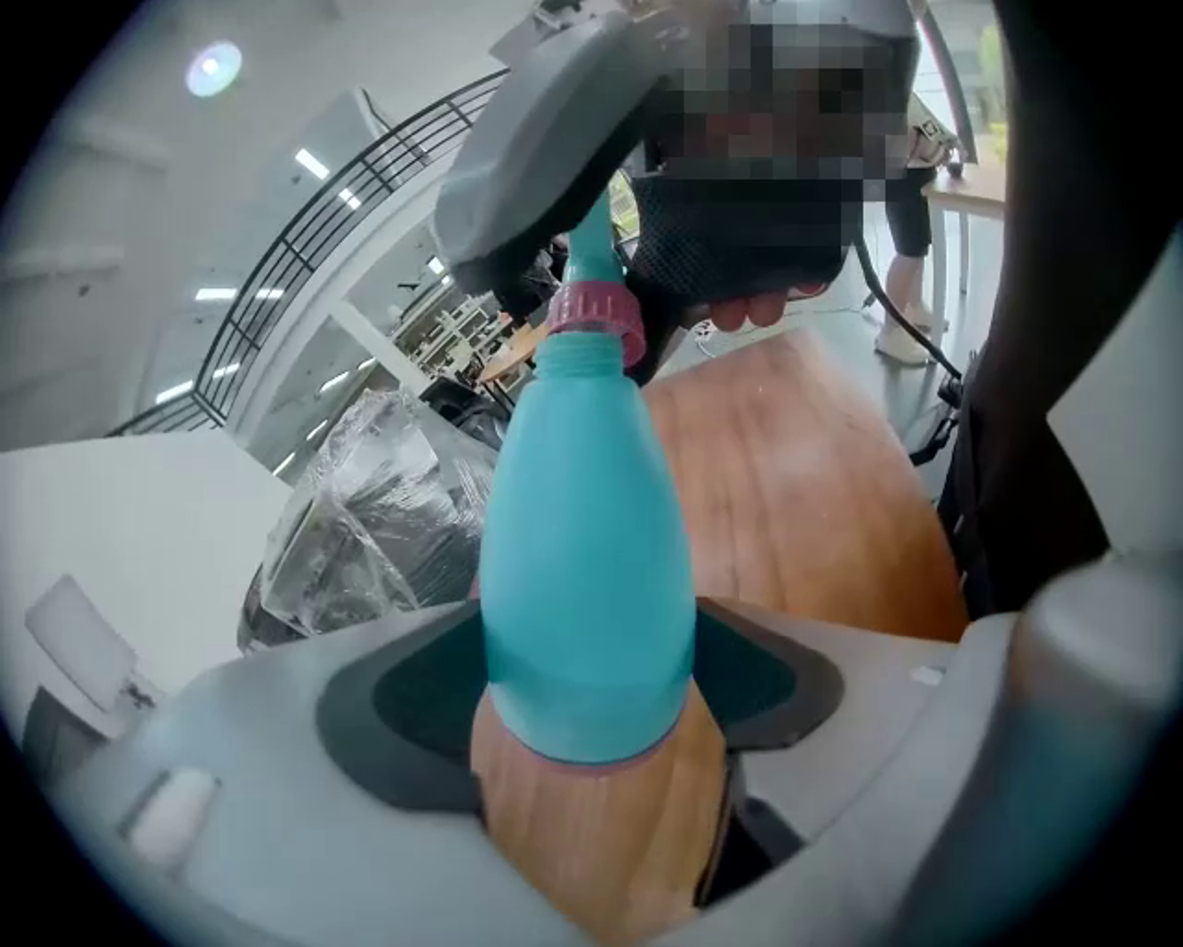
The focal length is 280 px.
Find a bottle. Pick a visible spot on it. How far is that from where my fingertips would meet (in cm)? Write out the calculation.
Where the fingertips would meet: pixel (608, 593), depth: about 11.0 cm
Bottle: pixel (585, 548), depth: about 6.1 cm
Forward = object depth - fingertip depth = 6.1 - 11.0 = -4.9 cm
Right of the fingertips: about -0.9 cm
Down from the fingertips: about -3.5 cm
Distance = sqrt(forward^2 + right^2 + down^2) = sqrt((-4.9)^2 + (-0.9)^2 + (-3.5)^2) = 6.1 cm
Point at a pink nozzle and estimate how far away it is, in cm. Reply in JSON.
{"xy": [594, 304], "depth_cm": 6.9}
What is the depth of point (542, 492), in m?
0.064
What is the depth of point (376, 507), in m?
0.447
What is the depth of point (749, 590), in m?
0.215
